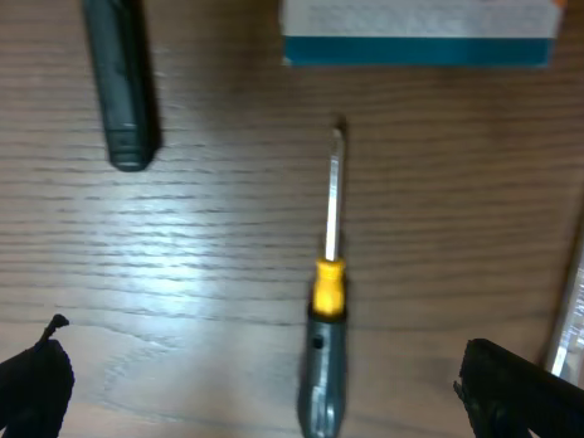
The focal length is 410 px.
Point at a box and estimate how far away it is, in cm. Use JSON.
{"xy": [342, 32], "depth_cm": 11.4}
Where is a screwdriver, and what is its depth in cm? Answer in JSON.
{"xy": [322, 385], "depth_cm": 17.5}
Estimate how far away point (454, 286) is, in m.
0.17
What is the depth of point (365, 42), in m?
0.11
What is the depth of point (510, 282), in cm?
17.2
